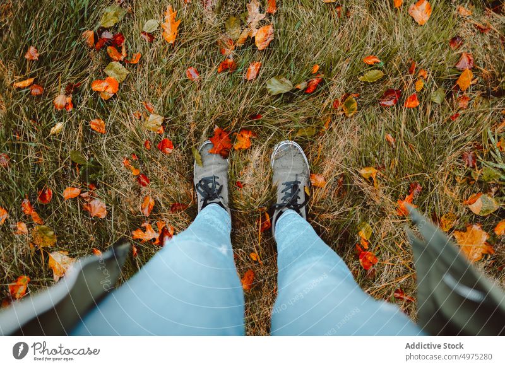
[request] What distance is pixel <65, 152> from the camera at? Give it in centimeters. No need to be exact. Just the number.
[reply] 71
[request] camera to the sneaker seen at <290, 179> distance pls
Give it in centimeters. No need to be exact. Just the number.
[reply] 75
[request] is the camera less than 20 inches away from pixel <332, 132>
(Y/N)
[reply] N
